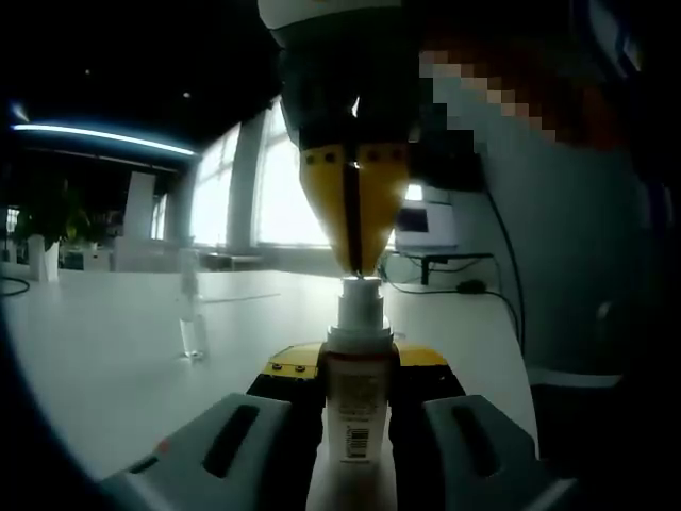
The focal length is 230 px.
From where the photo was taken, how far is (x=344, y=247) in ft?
0.311

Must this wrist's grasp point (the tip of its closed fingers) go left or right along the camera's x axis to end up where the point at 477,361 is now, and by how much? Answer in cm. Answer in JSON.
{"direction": "right", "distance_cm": 14.8}

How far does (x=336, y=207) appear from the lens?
0.092 m

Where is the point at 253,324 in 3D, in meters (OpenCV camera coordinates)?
(-0.155, 0.131, 0.340)

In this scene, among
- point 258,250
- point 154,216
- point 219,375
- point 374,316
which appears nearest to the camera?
point 374,316

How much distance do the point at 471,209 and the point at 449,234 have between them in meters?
0.199

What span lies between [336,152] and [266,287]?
68.9cm

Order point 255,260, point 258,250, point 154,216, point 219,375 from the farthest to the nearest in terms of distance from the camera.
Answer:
point 154,216
point 258,250
point 255,260
point 219,375

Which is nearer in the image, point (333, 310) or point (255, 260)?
point (333, 310)

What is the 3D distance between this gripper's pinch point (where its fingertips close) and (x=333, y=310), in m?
0.359

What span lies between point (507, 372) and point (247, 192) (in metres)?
2.593

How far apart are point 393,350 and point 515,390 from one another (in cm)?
15.0

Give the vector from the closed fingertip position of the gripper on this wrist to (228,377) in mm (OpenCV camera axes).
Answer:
(-111, 76, 44)

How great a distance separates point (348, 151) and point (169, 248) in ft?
3.935

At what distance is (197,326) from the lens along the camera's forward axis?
20.0cm

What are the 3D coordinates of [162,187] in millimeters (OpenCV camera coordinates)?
(-4288, -1346, 3838)

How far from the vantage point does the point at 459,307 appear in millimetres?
467

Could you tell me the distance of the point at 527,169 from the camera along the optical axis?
84.5 cm

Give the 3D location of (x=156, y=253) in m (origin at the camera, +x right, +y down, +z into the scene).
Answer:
(-0.934, 0.040, 0.824)

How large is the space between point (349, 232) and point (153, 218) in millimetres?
5861

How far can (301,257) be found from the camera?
1820 millimetres

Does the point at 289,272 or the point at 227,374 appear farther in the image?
the point at 289,272

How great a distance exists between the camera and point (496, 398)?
0.397 feet

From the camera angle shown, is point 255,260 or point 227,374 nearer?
point 227,374

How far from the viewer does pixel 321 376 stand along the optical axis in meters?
0.086

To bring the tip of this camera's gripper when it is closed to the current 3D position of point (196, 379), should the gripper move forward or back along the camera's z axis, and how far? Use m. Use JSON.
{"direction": "forward", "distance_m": 0.025}

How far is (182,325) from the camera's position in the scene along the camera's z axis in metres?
0.188
